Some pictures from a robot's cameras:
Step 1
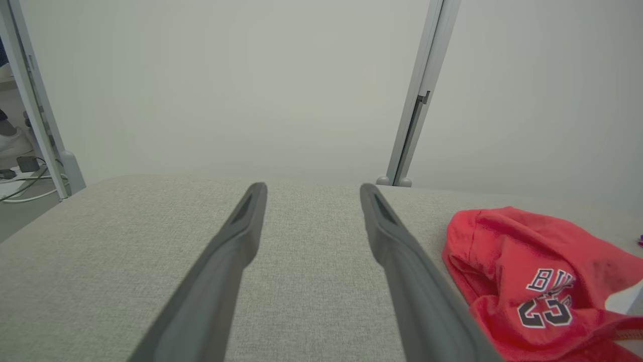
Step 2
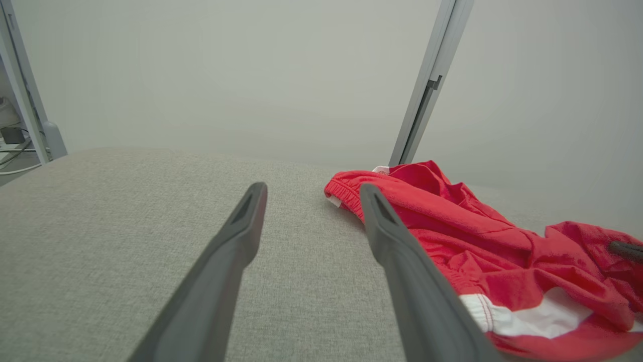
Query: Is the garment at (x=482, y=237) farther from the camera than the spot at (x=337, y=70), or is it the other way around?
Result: spot at (x=337, y=70)
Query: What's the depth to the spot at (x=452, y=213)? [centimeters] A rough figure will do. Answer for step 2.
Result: 23
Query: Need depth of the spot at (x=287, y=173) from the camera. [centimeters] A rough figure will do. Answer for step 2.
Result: 36
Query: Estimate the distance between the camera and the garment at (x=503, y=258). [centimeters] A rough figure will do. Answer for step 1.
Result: 21
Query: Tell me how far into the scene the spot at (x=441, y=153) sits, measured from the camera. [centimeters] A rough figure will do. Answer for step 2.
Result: 70
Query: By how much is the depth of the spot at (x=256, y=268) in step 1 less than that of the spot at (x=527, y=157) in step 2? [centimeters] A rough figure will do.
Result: 44
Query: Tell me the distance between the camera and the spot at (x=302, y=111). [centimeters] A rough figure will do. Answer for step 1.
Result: 67
